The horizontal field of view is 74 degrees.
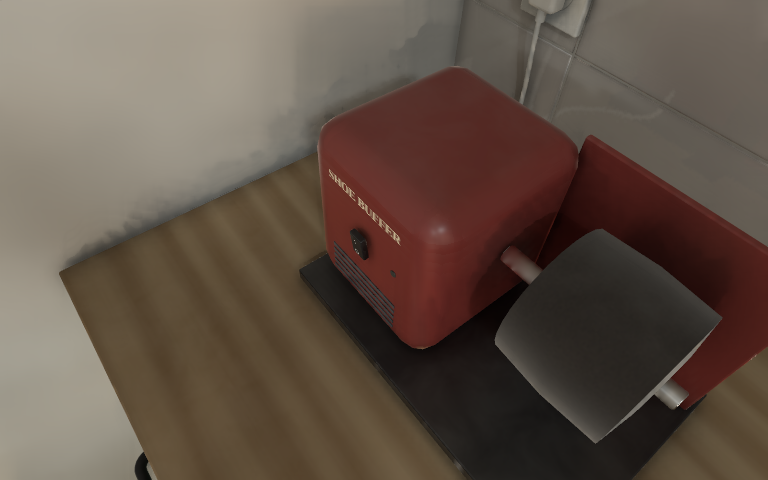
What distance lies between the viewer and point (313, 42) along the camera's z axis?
57.6cm

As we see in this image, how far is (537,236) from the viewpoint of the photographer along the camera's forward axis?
448 millimetres

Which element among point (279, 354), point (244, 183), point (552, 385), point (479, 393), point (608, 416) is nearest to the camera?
point (608, 416)

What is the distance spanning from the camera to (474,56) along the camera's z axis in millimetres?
720

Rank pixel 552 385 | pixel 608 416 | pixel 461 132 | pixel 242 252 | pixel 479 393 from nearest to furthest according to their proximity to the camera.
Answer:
1. pixel 608 416
2. pixel 552 385
3. pixel 461 132
4. pixel 479 393
5. pixel 242 252

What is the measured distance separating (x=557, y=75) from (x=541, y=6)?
0.310 ft

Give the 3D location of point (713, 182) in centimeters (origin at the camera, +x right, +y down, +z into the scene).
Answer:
(34.3, -6.0, 53.2)

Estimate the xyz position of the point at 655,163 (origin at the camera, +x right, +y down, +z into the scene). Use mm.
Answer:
(305, -86, 575)

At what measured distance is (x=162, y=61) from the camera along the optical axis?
48.1 centimetres

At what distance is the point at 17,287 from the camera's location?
535mm

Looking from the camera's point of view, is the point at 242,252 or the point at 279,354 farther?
the point at 242,252

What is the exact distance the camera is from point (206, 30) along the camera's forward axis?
48.8cm

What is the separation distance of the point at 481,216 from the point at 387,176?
0.072 meters

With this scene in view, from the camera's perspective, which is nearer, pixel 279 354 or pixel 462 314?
pixel 462 314

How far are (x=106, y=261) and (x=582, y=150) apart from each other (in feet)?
1.604

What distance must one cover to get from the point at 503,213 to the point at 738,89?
11.39 inches

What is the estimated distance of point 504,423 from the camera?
43.9 cm

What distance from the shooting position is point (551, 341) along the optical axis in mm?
333

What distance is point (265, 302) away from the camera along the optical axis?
0.525 metres

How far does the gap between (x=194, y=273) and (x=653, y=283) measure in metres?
0.434

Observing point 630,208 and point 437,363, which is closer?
point 630,208

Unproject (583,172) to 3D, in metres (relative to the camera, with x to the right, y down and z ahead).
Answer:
(0.162, -0.055, 0.416)

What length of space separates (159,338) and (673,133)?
22.30 inches
